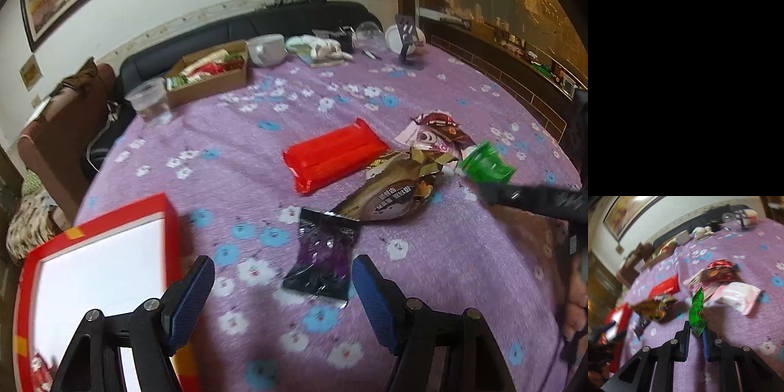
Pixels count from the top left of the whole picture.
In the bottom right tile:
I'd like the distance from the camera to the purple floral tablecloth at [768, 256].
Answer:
Its depth is about 13.1 centimeters.
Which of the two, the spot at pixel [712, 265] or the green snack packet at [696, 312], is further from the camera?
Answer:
The spot at pixel [712, 265] is further.
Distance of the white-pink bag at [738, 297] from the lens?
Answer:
10.7 centimeters from the camera.
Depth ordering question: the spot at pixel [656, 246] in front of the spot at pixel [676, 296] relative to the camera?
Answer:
no
